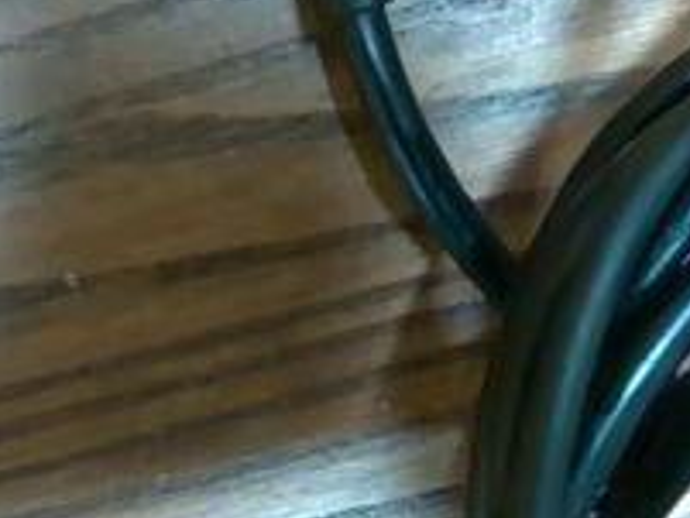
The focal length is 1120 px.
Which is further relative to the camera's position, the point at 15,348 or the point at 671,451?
the point at 15,348

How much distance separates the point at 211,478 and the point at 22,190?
0.03m

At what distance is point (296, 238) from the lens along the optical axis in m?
0.12

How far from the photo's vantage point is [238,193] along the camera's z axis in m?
0.12

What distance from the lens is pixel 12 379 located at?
11.7cm

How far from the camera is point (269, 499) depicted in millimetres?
121

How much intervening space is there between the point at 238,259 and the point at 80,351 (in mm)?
18

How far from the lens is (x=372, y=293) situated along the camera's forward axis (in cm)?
11.7

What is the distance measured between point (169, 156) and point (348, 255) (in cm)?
2.0

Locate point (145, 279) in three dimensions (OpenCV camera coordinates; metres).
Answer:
(-0.019, 0.002, 0.116)

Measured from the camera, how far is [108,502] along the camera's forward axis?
0.393ft

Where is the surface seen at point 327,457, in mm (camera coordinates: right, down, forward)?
(-1, 21, 120)

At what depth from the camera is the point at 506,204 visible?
0.12m

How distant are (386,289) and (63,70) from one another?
1.49 inches

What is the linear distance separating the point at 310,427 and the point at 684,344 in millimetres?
43

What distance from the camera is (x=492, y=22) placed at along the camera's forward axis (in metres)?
0.11

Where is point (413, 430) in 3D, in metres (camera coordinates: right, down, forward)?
(0.008, 0.018, 0.120)

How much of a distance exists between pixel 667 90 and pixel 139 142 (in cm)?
5.2

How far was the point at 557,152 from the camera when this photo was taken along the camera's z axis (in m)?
0.12

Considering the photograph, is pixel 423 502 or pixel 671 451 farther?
pixel 423 502
